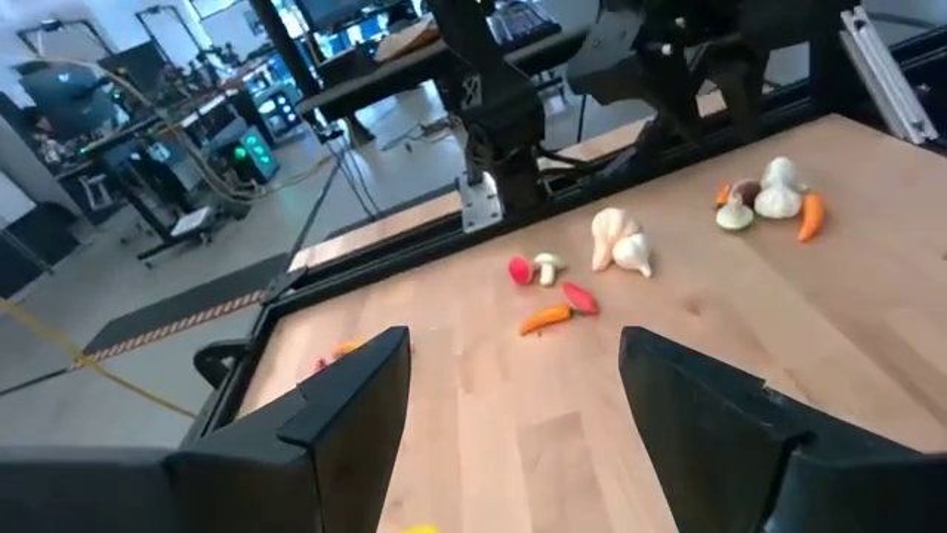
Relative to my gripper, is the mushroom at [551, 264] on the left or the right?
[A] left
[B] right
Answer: B
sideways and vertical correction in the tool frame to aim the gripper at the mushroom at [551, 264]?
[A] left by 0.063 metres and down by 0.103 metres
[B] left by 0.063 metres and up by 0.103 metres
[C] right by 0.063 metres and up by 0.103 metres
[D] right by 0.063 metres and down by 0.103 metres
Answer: D
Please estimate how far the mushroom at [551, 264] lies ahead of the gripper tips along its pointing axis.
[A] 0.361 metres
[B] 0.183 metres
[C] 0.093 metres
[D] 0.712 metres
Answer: A
